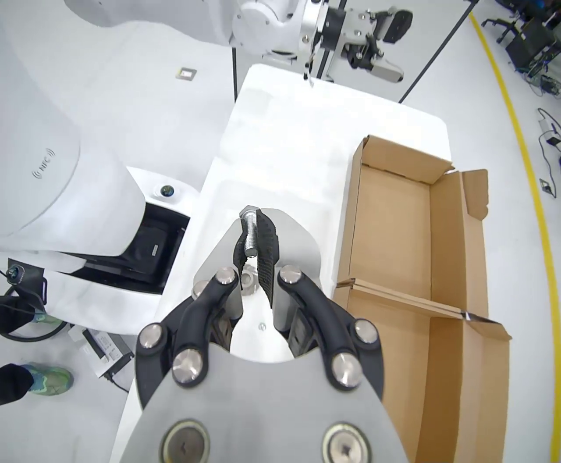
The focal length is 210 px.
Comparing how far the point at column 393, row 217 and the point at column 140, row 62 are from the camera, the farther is the point at column 140, row 62.
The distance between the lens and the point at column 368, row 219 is 45.1 centimetres.
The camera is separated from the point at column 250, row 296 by 37.9 centimetres.
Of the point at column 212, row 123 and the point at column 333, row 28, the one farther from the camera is the point at column 212, row 123.
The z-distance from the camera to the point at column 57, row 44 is 138.0 centimetres.
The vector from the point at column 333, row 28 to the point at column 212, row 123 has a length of 110.4 centimetres.
